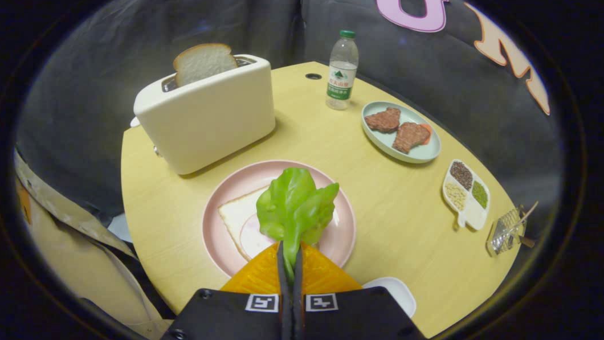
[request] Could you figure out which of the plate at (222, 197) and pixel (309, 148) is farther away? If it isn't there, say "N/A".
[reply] pixel (309, 148)
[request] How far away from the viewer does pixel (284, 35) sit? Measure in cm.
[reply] around 59.9 cm
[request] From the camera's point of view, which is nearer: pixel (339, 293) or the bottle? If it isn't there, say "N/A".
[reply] pixel (339, 293)
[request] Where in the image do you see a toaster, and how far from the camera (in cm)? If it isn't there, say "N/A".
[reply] (208, 115), 23.1 cm
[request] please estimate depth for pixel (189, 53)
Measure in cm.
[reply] around 18.4 cm
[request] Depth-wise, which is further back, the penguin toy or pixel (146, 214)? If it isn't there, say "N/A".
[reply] N/A
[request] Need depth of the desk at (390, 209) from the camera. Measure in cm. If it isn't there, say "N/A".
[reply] around 28.1 cm
